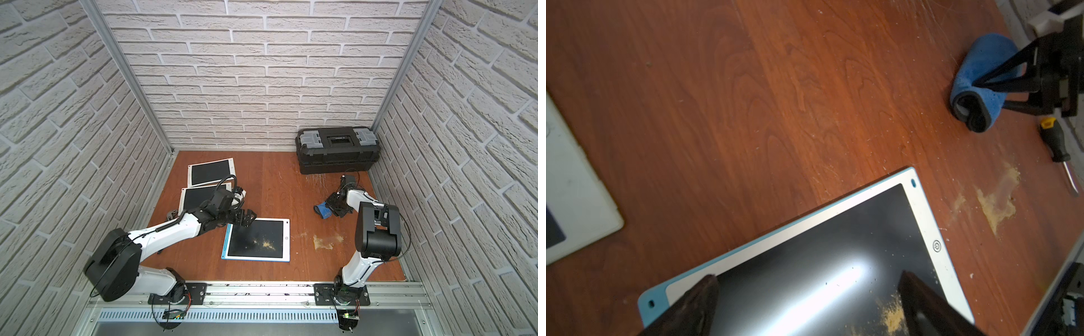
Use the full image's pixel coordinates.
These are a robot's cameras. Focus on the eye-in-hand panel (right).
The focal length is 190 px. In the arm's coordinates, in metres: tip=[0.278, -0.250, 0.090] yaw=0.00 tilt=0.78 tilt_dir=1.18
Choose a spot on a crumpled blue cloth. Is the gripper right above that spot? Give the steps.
Crumpled blue cloth: pixel (979, 72)
Where the gripper would land: (780, 256)
Error right in the image ≈ 0.287 m
Error up in the image ≈ 0.230 m
Image right, in the arm's axes = (cos(yaw), sin(yaw)) = (cos(0.00), sin(0.00)) = (1.000, 0.000)
Image up, in the arm's axes = (-sin(yaw), cos(yaw)) = (0.000, 1.000)
Move = error right × image right + error up × image up = 0.287 × (1.000, 0.000) + 0.230 × (0.000, 1.000) = (0.287, 0.230) m
Goal = tip + move = (0.278, -0.250) + (0.287, 0.230) = (0.565, -0.020) m
Length of the move = √(0.287² + 0.230²) = 0.368 m
Lined up (within 0.02 m)? 0.368 ≥ 0.02, so no
